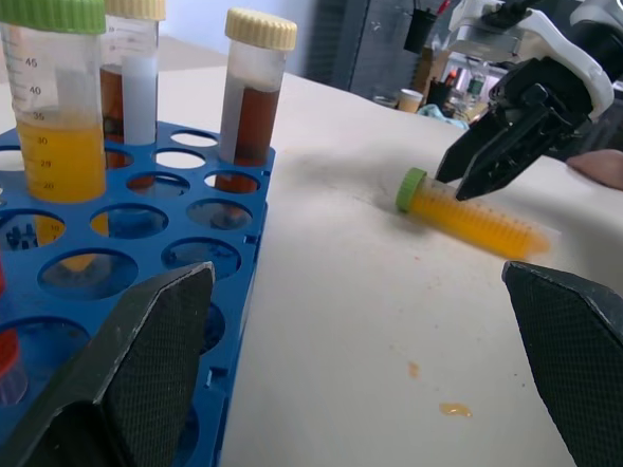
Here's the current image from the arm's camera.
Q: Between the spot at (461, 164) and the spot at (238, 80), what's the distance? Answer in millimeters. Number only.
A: 199
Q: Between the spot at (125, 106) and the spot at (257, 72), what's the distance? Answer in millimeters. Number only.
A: 71
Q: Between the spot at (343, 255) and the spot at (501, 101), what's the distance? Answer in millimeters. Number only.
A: 157
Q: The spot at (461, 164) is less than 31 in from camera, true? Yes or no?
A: Yes.
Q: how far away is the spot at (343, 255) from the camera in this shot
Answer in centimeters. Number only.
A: 25.6
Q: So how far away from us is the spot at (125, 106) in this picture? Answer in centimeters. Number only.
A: 21.8
